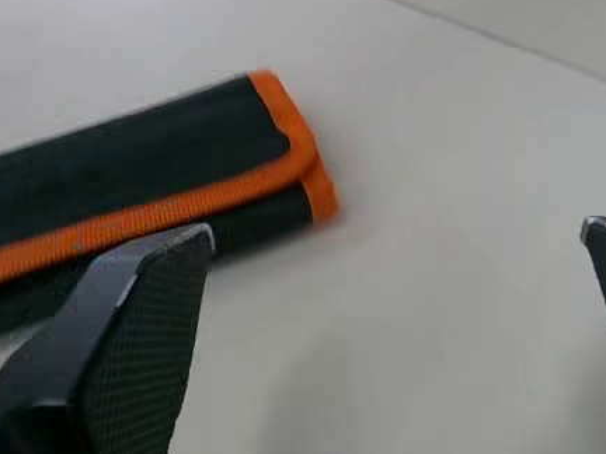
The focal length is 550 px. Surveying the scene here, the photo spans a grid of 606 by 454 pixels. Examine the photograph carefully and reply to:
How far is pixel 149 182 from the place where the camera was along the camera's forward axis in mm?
183

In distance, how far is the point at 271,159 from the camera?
17.9cm

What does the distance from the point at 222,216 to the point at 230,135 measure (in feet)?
0.111

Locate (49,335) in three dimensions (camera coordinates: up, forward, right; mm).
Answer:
(-12, 67, -29)

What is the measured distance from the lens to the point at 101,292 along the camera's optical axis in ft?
0.234

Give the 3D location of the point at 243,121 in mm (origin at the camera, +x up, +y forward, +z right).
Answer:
(38, 195, -21)

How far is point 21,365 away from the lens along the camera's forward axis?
63 mm

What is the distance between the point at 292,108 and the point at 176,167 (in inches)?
1.79

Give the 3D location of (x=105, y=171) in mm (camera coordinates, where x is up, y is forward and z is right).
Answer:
(19, 190, -66)

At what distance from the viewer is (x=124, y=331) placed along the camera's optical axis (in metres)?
0.067

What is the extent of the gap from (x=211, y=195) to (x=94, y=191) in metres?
0.041

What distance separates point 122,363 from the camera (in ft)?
0.218

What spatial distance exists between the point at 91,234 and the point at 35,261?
17 mm

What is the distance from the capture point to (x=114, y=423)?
6.5 centimetres

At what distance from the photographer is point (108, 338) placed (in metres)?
0.064

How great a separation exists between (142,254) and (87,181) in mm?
121

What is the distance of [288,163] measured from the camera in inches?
6.93
